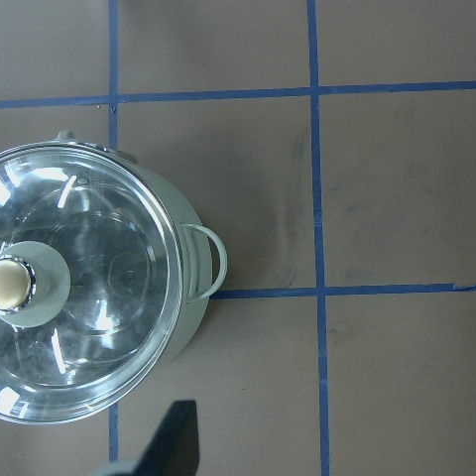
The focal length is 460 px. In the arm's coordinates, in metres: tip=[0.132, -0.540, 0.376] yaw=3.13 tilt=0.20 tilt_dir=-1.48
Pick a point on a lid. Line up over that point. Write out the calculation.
Lid: pixel (82, 275)
Where the gripper would land: (319, 322)
Gap right in the picture ≈ -0.238 m
Gap up in the picture ≈ 0.057 m
Picture right, in the arm's axes = (cos(yaw), sin(yaw)) = (cos(3.13), sin(3.13)) = (-1.000, 0.012)
Picture up, in the arm's axes = (-sin(yaw), cos(yaw)) = (-0.012, -1.000)
Move = gap right × picture right + gap up × picture up = -0.238 × (-1.000, 0.012) + 0.057 × (-0.012, -1.000) = (0.237, -0.060) m
Target = tip + move = (0.132, -0.540) + (0.237, -0.060) = (0.369, -0.600) m
Length of the move = √(0.237² + (-0.060)²) = 0.244 m
Lined up before moving (within 0.02 m)? 0.244 ≥ 0.02, so no
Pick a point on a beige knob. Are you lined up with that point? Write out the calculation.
Beige knob: pixel (5, 288)
Where the gripper would land: (319, 322)
Gap right in the picture ≈ -0.231 m
Gap up in the picture ≈ 0.045 m
Picture right, in the arm's axes = (cos(yaw), sin(yaw)) = (cos(3.13), sin(3.13)) = (-1.000, 0.012)
Picture up, in the arm's axes = (-sin(yaw), cos(yaw)) = (-0.012, -1.000)
Move = gap right × picture right + gap up × picture up = -0.231 × (-1.000, 0.012) + 0.045 × (-0.012, -1.000) = (0.230, -0.048) m
Target = tip + move = (0.132, -0.540) + (0.230, -0.048) = (0.362, -0.588) m
Length of the move = √(0.230² + (-0.048)²) = 0.235 m
Lined up (within 0.02 m)? 0.235 ≥ 0.02, so no
